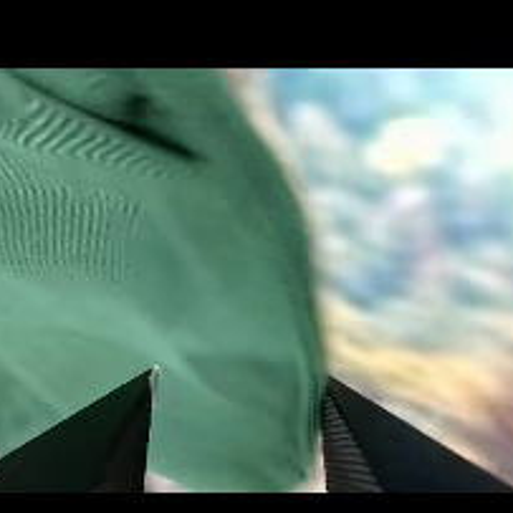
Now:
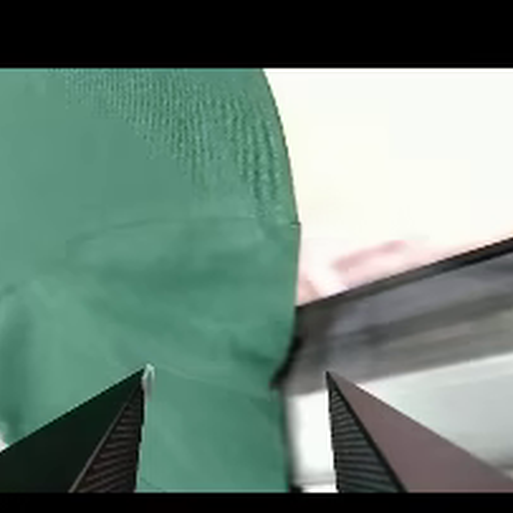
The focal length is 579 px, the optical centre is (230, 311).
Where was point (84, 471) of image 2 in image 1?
on the gripper
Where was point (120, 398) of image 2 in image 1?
on the gripper
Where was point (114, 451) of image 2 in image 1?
on the gripper
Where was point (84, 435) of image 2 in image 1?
on the gripper
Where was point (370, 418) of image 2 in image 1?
on the gripper
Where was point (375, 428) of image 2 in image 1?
on the gripper
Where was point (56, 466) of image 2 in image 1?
on the gripper
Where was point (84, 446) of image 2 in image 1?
on the gripper
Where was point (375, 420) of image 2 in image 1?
on the gripper
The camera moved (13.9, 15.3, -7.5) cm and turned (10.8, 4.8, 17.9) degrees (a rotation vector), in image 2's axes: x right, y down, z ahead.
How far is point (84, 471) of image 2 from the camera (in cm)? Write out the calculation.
Match in image 1: it moves with the camera, so can't triangulate
Depth ≈ 13.9 cm
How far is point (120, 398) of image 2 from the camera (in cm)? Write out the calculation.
Match in image 1: it moves with the camera, so can't triangulate
Depth ≈ 17.2 cm
